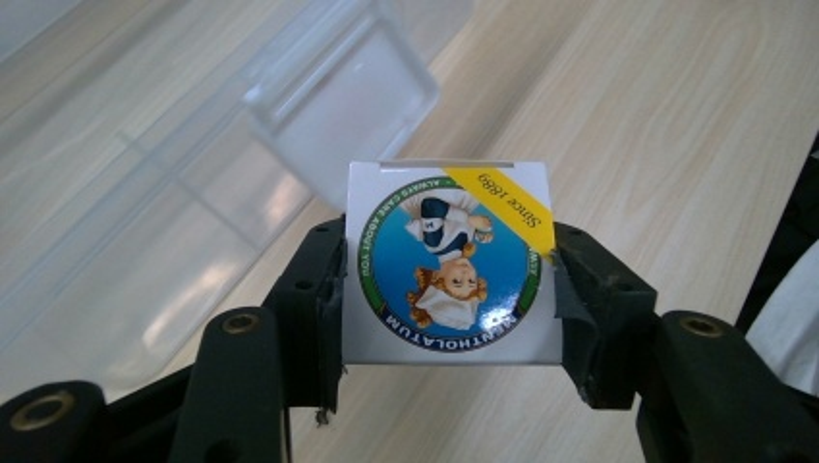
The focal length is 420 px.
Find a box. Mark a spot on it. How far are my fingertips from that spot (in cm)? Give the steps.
Where the fingertips would meet: at (445, 259), depth ~ 11.4 cm
Box: at (451, 282), depth ~ 7.7 cm
Forward = object depth - fingertip depth = 7.7 - 11.4 = -3.7 cm
Right of the fingertips ~ -0.2 cm
Down from the fingertips ~ 0.2 cm
Total distance = sqrt(forward**2 + right**2 + down**2) = sqrt((-3.7)**2 + (-0.2)**2 + 0.2**2) = 3.7 cm
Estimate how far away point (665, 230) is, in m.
0.215
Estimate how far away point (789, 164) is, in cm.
22.8
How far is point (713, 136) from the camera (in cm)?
23.4
